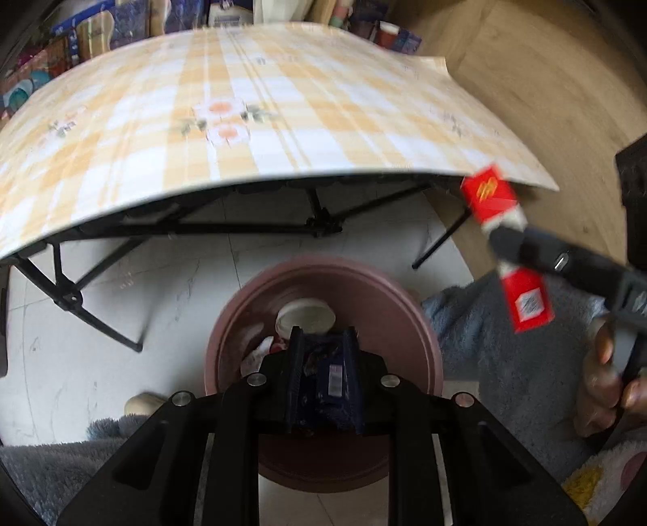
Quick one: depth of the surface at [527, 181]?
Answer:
260 mm
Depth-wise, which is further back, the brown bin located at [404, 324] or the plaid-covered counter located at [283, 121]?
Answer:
the brown bin
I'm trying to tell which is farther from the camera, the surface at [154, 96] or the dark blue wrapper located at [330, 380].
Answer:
the dark blue wrapper located at [330, 380]
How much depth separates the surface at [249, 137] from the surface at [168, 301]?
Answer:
393 mm
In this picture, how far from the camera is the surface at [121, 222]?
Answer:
93 mm
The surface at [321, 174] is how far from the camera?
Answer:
128 mm
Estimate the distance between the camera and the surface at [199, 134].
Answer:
119 mm
